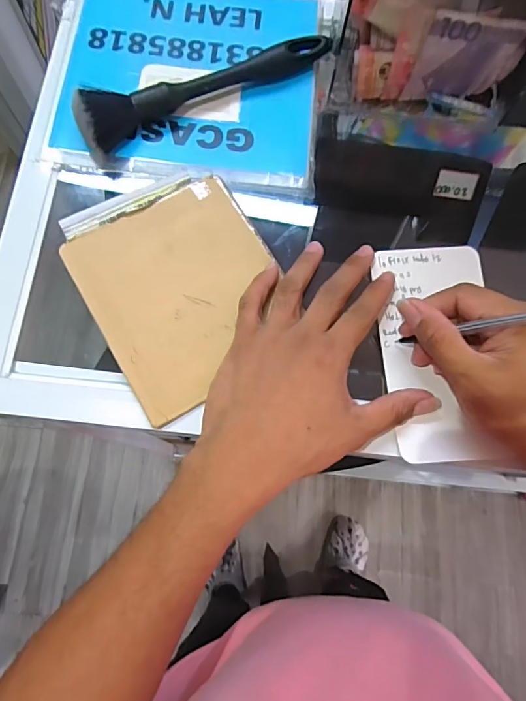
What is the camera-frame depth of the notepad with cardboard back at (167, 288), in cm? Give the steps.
Edges: (94, 205), (200, 405)
Actual span across the view ≈ 16.9 cm
Span in the image = √((200 - 94)² + (405 - 205)²) = 226 px
Focal length ≈ 460 px
Distance = focal length · actual span / span in the image = 460 · 16.9 / 226 = 34.4 cm
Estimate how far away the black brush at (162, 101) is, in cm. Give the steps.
Edges: (86, 144), (326, 36)
Actual span across the view ≈ 21.5 cm
Span in the image = √((326 - 86)² + (144 - 36)²) = 263 px
Distance = focal length · actual span / span in the image = 460 · 21.5 / 263 = 37.6 cm
